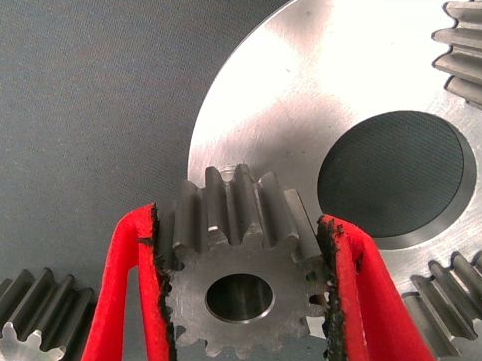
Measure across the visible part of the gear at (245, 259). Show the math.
Actual size ~ 3.1 cm
Endpoints: (169, 270), (319, 250)
Apparent size = sqrt((319 - 169)**2 + (270 - 250)**2) = 151 px
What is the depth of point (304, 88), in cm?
12.4
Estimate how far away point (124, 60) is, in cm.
13.4
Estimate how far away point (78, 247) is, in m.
0.16
